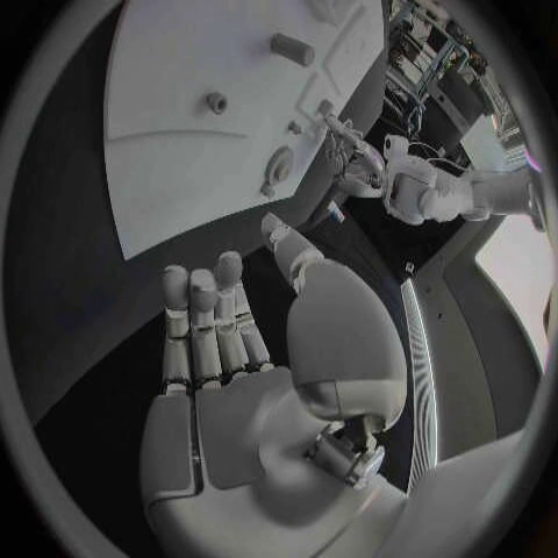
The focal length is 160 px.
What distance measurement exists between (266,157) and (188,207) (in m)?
0.127

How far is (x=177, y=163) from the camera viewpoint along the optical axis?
11.0 centimetres

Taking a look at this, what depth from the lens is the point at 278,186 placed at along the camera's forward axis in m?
0.295

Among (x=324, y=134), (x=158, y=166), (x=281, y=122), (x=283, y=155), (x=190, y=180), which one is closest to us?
(x=158, y=166)

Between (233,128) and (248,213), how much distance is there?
0.592 ft

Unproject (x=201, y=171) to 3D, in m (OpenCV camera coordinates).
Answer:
(-0.076, -0.090, 0.139)

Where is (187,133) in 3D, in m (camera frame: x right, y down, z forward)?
(-0.071, -0.096, 0.096)

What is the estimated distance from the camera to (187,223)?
17.7 centimetres

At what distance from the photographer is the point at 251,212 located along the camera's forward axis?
12.38 inches

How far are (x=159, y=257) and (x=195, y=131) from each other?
14.8 centimetres

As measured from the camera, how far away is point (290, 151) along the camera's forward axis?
225mm

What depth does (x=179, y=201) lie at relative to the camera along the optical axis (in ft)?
0.470

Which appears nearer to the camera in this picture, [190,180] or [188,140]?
[188,140]

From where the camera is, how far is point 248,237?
383mm

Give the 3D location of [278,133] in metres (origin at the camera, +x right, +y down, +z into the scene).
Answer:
(0.006, -0.164, 0.184)

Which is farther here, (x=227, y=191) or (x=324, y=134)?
(x=324, y=134)

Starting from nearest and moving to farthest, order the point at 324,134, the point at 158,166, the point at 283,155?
the point at 158,166 → the point at 283,155 → the point at 324,134

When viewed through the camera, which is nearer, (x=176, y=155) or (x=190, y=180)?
(x=176, y=155)

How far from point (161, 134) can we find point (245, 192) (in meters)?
0.159

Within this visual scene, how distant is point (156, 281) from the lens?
0.670ft

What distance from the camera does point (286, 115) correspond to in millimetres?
167

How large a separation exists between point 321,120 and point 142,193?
298 millimetres

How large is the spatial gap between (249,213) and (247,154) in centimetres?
14.1
